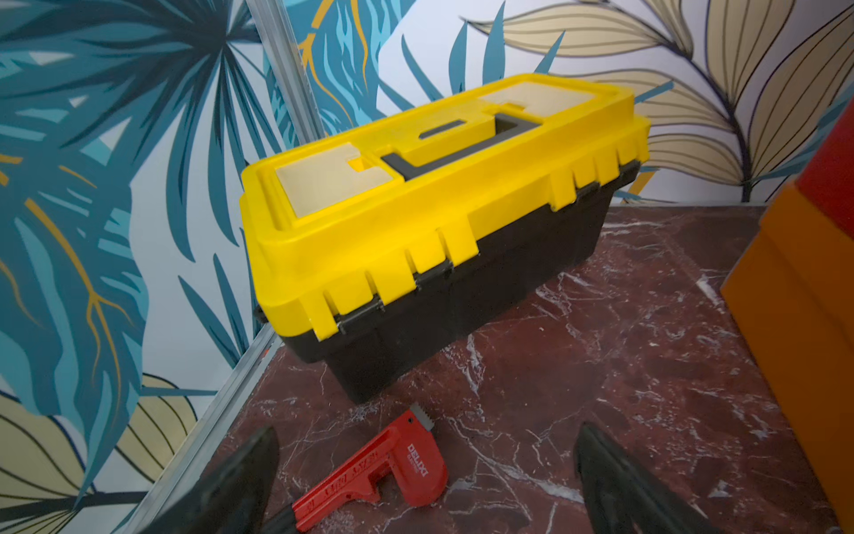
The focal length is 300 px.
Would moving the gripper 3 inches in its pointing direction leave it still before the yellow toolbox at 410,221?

yes

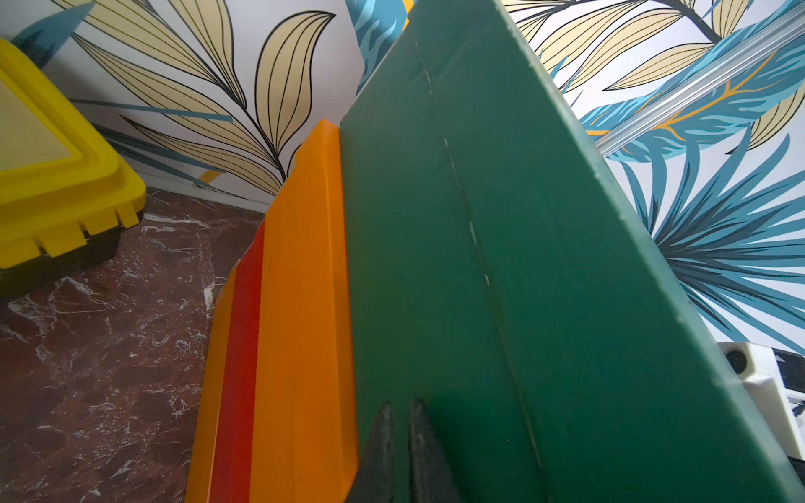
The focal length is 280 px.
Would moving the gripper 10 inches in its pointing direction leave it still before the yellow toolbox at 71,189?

no

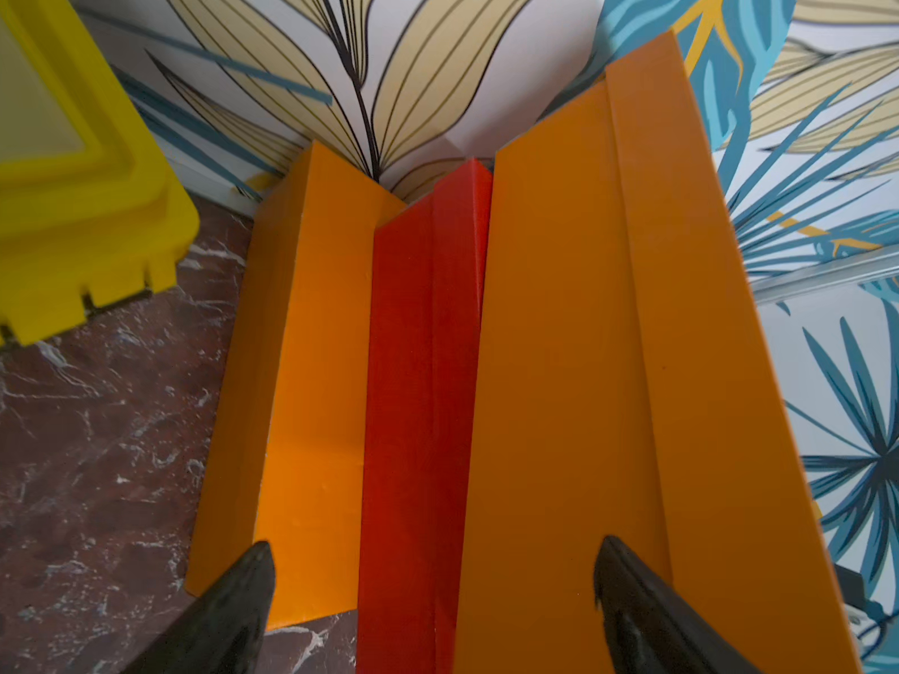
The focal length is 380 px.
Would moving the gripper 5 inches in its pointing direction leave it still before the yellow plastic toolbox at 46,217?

no

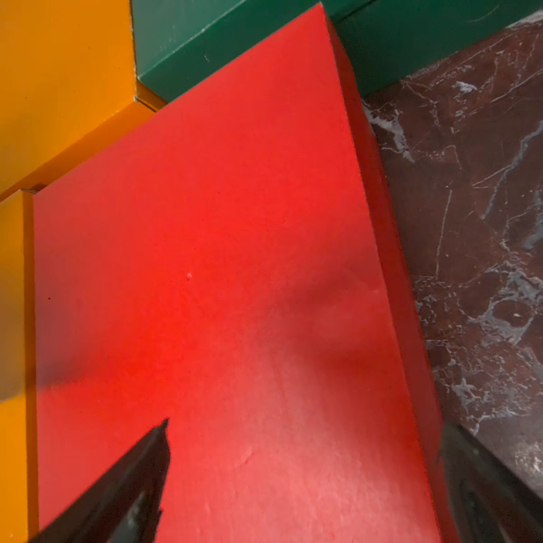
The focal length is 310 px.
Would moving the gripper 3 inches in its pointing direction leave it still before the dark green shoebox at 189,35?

yes

